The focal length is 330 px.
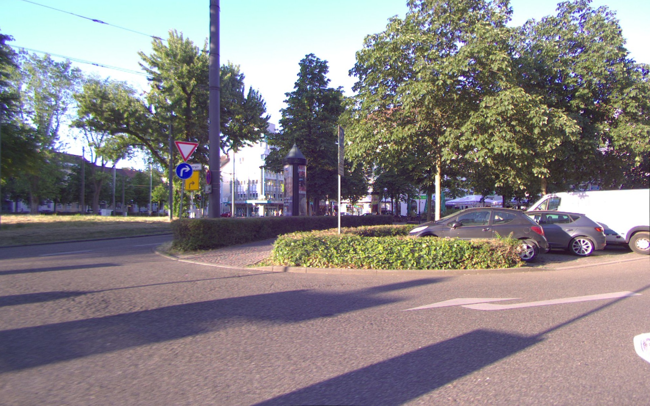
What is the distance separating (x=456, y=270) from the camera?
7.53 meters

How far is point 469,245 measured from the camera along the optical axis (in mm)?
8087

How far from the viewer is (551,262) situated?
903 cm

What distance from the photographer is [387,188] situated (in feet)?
134

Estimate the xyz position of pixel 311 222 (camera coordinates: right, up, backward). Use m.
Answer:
(-0.94, -0.94, -19.46)

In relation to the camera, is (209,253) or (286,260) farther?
(209,253)

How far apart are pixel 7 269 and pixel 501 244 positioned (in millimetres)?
11134

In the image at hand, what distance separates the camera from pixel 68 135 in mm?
51451

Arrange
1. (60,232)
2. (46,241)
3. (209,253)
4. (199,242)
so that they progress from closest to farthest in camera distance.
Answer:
(209,253)
(199,242)
(46,241)
(60,232)

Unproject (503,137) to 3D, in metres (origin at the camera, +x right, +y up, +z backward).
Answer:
(5.79, 2.15, -10.96)

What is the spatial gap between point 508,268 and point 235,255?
698 centimetres

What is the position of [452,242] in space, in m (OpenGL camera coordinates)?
(3.00, -0.87, -8.04)

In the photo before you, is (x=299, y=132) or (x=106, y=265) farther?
(x=299, y=132)

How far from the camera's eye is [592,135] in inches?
551

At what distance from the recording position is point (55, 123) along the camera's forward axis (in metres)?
44.9

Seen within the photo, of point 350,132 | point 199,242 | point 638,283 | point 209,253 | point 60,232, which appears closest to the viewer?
point 638,283

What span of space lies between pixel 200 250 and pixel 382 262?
569 centimetres

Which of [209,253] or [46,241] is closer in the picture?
[209,253]

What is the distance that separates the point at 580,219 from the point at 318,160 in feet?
63.3

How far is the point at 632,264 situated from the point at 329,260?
8461 mm

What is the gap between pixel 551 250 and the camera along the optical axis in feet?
37.8

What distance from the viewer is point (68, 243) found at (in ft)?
42.8

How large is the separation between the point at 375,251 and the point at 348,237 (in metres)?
0.95
